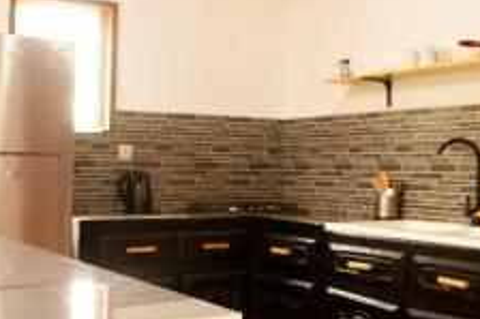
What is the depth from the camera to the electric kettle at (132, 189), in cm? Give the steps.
Opposite edges: (134, 169), (134, 214)
Real span across the view: about 25.3 cm
Span in the image = 214 - 169 = 45 px
Focal length: about 810 px
Depth = focal length * real span / span in the image = 810 * 25.3 / 45 = 455.4 cm
